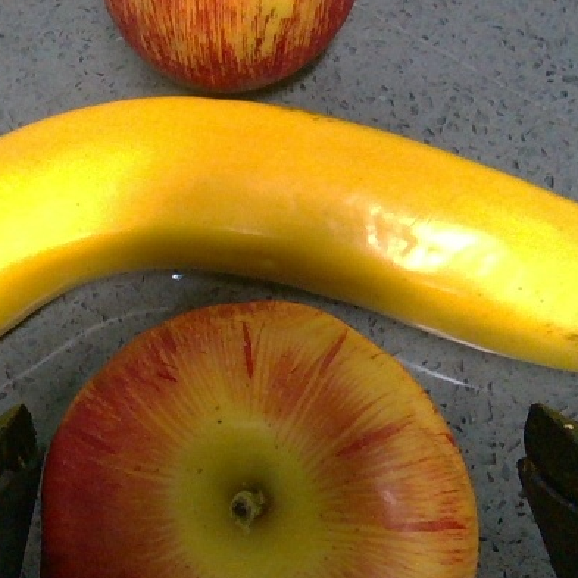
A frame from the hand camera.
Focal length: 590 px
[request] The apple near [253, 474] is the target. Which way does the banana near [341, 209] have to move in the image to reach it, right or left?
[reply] Left
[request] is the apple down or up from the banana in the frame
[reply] Down
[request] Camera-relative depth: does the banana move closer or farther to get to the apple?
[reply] Closer
